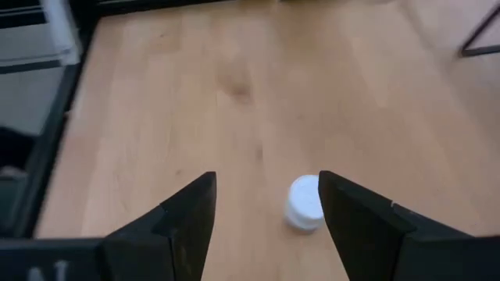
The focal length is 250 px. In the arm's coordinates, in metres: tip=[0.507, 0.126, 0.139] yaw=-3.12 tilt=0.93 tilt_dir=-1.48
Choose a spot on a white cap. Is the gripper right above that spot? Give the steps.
White cap: at (305, 202)
Going straight down, the gripper lands at: (276, 244)
Offset right in the image ≈ 0.021 m
Offset up in the image ≈ 0.016 m
Image right, in the arm's axes = (cos(yaw), sin(yaw)) = (cos(-3.12), sin(-3.12)) = (-1.000, -0.022)
Image up, in the arm's axes = (-sin(yaw), cos(yaw)) = (0.022, -1.000)
Move = offset right × image right + offset up × image up = 0.021 × (-1.000, -0.022) + 0.016 × (0.022, -1.000) = (-0.021, -0.016) m
New position = tip + move = (0.507, 0.126) + (-0.021, -0.016) = (0.486, 0.110) m
Length of the move = √((-0.021)² + (-0.016)²) = 0.026 m
Lined up (within 0.02 m)? 0.026 ≥ 0.02, so no
